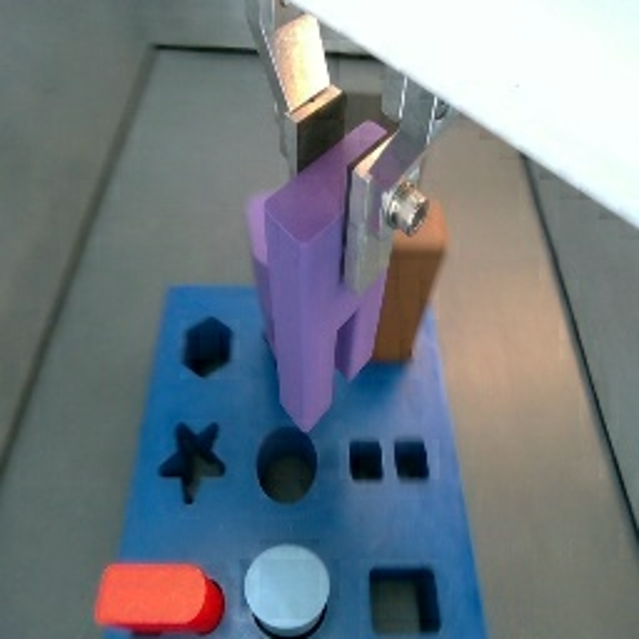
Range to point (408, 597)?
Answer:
About 283 mm.
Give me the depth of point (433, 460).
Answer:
About 278 mm.
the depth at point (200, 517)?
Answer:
About 257 mm.
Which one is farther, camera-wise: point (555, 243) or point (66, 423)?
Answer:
Point (555, 243).
